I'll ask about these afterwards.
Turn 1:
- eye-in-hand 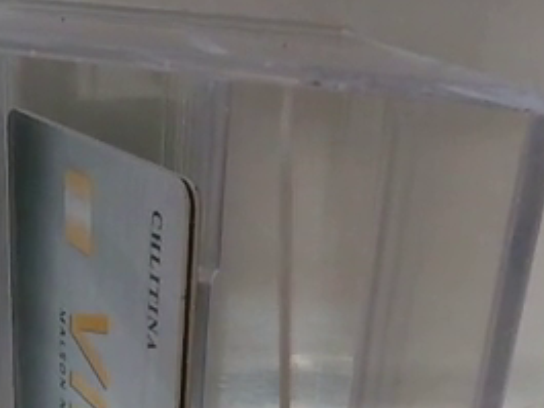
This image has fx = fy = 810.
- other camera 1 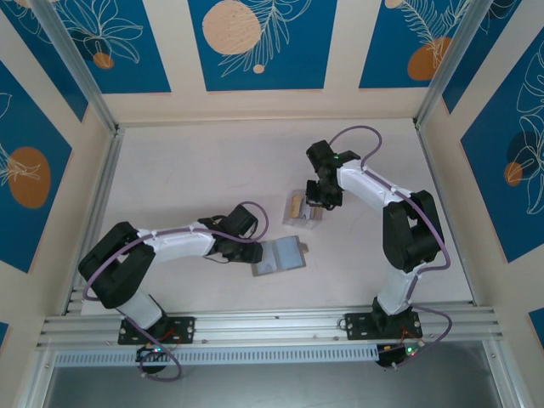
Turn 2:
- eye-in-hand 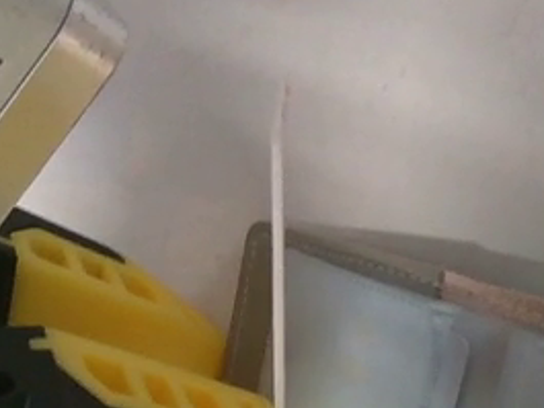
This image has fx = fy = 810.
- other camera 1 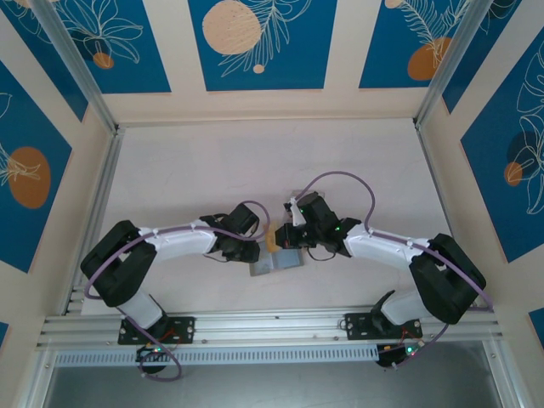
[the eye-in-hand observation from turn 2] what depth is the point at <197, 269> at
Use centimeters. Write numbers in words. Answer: Twenty-one centimetres
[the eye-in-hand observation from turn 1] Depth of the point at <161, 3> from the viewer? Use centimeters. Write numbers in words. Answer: Fourteen centimetres
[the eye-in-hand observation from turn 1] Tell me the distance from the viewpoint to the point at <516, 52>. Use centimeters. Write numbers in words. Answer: Fourteen centimetres
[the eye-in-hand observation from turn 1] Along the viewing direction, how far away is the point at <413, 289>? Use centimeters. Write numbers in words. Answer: Fifteen centimetres
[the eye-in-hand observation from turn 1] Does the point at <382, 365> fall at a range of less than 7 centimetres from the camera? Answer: No
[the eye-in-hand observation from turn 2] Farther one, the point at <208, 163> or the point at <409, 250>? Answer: The point at <208, 163>
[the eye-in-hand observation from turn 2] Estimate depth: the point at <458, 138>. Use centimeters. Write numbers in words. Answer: Sixteen centimetres
